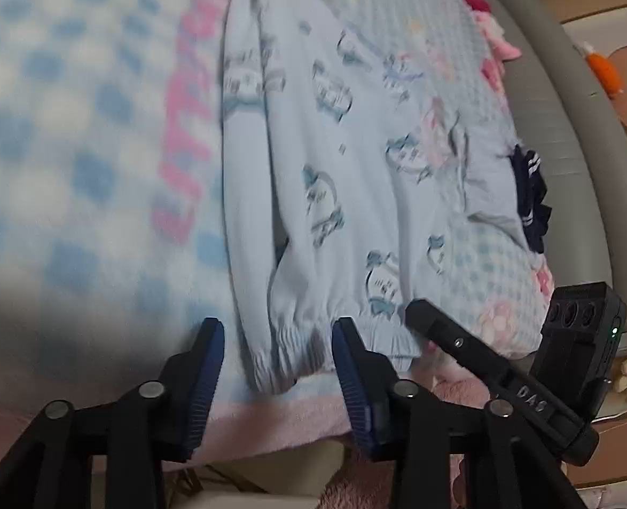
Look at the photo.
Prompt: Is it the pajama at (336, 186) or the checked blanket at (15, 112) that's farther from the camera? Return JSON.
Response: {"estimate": "pajama"}

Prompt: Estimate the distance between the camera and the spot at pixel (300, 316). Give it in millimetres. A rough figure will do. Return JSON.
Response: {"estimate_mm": 131}

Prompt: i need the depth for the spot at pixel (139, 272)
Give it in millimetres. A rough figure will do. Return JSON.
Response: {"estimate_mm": 97}

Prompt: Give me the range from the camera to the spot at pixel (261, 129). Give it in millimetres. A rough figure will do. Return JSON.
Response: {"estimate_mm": 141}

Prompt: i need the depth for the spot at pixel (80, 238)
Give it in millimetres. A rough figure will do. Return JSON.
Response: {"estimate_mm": 79}

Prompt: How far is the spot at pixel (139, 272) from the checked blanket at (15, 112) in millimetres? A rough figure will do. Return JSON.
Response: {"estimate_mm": 68}

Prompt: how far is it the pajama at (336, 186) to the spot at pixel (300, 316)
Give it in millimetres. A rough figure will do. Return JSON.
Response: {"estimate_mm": 71}

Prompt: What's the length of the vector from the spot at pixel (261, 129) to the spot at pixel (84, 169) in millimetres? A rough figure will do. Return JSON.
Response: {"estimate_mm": 83}

